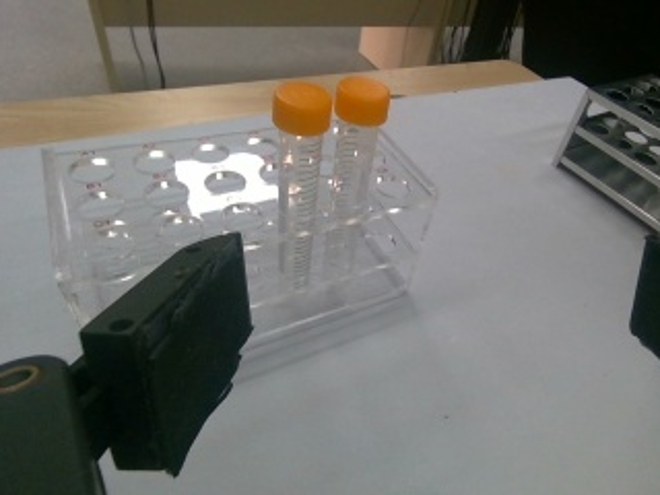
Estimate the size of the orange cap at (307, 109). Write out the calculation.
Physical size ≈ 2.0 cm
Edges: (273, 109), (331, 109)
Size in the image = 331 - 273 = 58 px
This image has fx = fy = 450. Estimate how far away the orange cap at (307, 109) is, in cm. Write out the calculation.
Distance from the camera = focal length * physical size / size in the image = 450 * 2.0 / 58 = 15.5 cm
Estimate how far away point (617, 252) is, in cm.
32.6
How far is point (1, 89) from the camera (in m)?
1.51
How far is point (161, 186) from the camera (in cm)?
18.7
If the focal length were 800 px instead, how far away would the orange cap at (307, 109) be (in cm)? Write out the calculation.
Distance from the camera = focal length * physical size / size in the image = 800 * 2.0 / 58 = 27.6 cm
